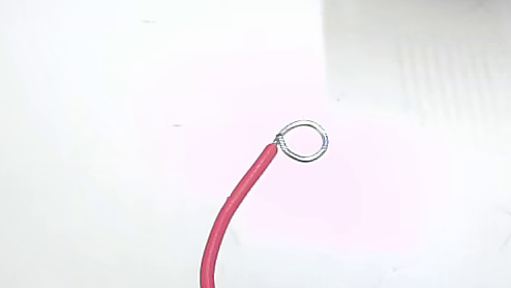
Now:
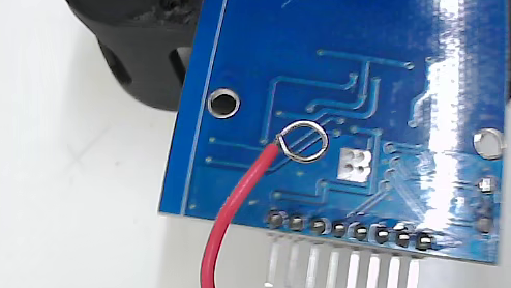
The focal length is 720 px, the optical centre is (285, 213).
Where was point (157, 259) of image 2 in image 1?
[325, 41]
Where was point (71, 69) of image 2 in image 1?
out of view
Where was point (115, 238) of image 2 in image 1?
[282, 30]
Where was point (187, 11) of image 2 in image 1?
out of view
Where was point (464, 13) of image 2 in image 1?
out of view
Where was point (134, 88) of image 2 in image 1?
out of view
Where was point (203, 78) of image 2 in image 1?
out of view
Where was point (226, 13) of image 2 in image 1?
out of view
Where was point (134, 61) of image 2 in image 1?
out of view
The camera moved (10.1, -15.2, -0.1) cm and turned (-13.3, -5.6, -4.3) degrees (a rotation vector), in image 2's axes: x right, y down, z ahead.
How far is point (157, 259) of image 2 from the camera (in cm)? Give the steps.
Same point in image 1: (325, 41)
Lens distortion: small
With the camera's turn undone = (325, 41) rotated by (13.3, 5.6, 4.3) degrees = (424, -146)
Shift in y = -146 − 259 = -405 px
Pixels from centre = -146 − 213 = -359 px
Depth = (focal length × move down − pixels from centre × move ahead) / shift = (720 × (-15.2) − (-359) × (-0.1)) / (-405) = (-10944 − 35.9) / (-405) = -10979.9 / (-405) = 27.1 cm
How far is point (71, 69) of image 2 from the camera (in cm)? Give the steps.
Same point in image 1: out of view, so can't triangulate
Estimated depth ≈ 28.8 cm
